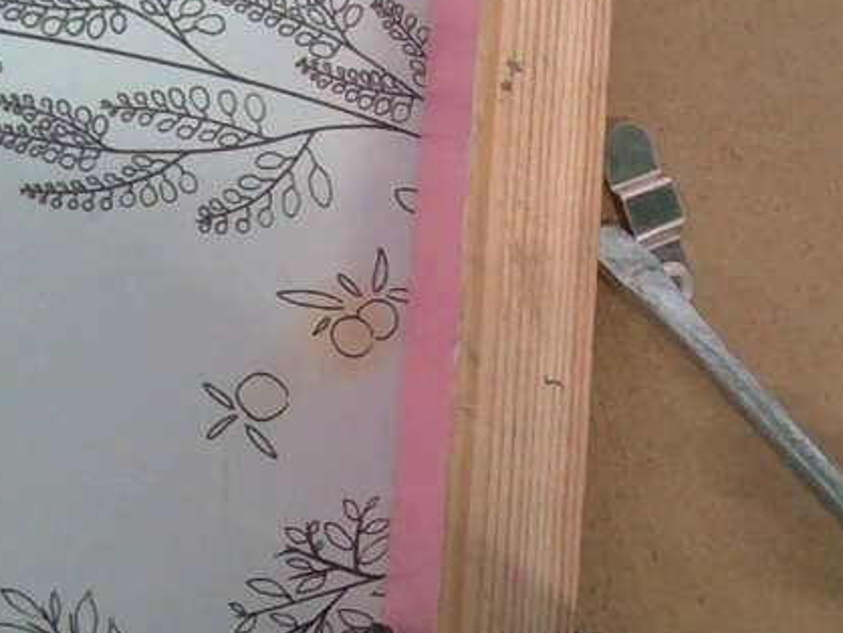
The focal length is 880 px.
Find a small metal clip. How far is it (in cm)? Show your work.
Position in the image: (634, 176)
Opposite edges: (612, 125), (693, 294)
Apparent size = √((693 - 612)² + (294 - 125)²) = 187 px
True size ≈ 2.3 cm
Distance from the camera = focal length × true size / apparent size = 880 × 2.3 / 187 = 10.8 cm
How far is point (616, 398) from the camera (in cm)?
10.8
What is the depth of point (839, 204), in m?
0.119
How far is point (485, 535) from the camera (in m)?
0.086
